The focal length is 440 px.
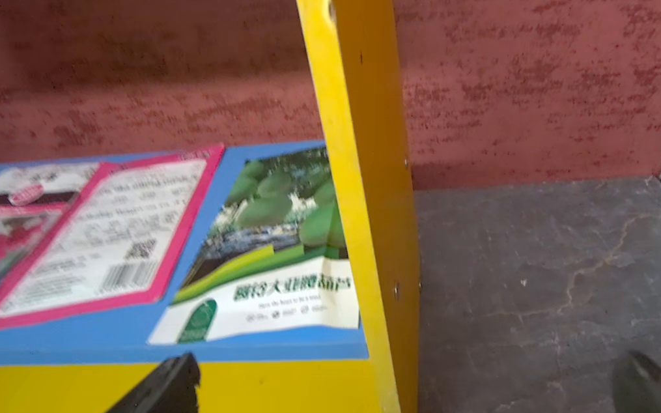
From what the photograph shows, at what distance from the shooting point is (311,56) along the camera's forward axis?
0.15 metres

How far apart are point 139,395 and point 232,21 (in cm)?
47.3

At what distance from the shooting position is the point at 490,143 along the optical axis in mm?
530

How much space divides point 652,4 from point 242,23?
0.46m

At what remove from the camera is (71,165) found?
1.467 feet

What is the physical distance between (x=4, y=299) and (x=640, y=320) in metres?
0.46

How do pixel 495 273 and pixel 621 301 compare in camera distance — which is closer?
pixel 621 301

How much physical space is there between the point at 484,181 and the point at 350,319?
1.264 ft

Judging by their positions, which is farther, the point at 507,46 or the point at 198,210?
the point at 507,46

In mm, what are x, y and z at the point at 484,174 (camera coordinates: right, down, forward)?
(204, -41, 557)

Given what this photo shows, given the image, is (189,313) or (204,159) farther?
(204,159)

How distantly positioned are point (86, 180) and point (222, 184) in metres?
0.13

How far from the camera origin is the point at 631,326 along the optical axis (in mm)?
355

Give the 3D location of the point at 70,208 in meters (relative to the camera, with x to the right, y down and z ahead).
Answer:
(-0.200, -0.003, 0.384)

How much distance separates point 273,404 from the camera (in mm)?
373

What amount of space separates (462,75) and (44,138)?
0.56 meters

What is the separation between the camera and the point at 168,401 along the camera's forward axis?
9.7 centimetres

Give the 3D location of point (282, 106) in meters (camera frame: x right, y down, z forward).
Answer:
(-0.058, -0.120, 0.553)

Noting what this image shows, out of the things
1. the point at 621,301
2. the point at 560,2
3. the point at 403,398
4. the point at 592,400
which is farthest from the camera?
the point at 560,2

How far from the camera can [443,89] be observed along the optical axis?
0.50 meters

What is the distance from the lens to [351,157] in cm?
17.3

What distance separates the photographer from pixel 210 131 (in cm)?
59.2

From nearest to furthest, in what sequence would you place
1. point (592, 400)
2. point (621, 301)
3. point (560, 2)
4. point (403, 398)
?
point (403, 398)
point (592, 400)
point (621, 301)
point (560, 2)
